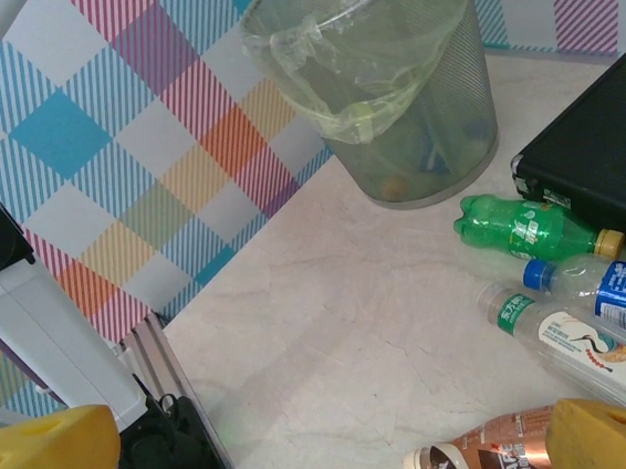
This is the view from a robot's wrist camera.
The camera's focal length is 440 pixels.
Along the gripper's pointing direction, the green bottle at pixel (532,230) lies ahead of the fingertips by 33 cm.
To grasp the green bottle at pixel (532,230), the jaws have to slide right.
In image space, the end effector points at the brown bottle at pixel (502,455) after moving down.
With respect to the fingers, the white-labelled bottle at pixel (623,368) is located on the right.
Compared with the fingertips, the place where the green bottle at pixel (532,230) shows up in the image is higher.
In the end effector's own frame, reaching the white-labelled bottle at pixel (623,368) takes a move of 22 cm to the right, 14 cm down and 18 cm forward.
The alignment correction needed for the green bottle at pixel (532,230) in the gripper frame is 20 cm to the right and 9 cm down.
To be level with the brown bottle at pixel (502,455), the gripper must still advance 17 cm.
